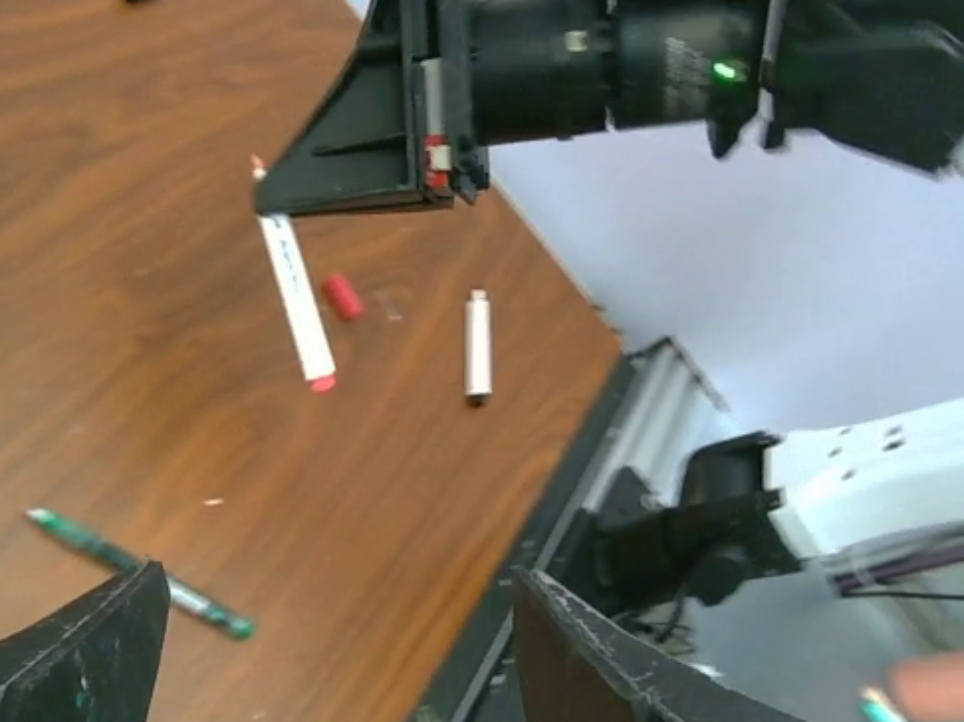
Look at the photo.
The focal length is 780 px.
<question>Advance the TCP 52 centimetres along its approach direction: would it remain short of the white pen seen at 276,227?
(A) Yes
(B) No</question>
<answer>B</answer>
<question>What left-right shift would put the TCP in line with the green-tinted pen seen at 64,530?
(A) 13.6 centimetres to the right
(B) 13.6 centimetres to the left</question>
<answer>B</answer>
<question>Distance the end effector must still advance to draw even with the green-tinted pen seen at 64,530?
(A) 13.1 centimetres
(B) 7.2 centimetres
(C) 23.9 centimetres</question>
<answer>A</answer>
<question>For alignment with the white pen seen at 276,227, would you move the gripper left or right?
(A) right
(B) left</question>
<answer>B</answer>
